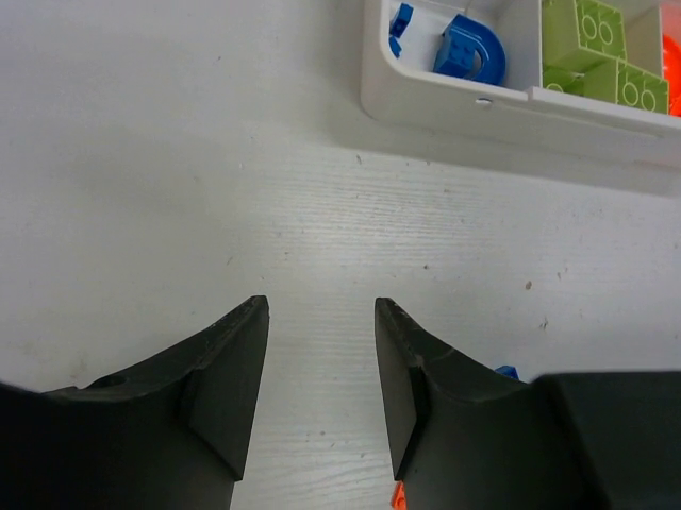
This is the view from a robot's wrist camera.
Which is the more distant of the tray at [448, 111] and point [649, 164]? point [649, 164]
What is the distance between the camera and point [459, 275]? 24.6 cm
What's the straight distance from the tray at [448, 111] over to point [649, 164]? 17.4 cm
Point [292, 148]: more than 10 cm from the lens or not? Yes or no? yes
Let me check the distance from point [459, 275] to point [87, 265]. 19.6 cm
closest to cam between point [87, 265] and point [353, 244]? point [87, 265]
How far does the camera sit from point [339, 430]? 21.9 cm
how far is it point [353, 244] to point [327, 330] 4.9 cm
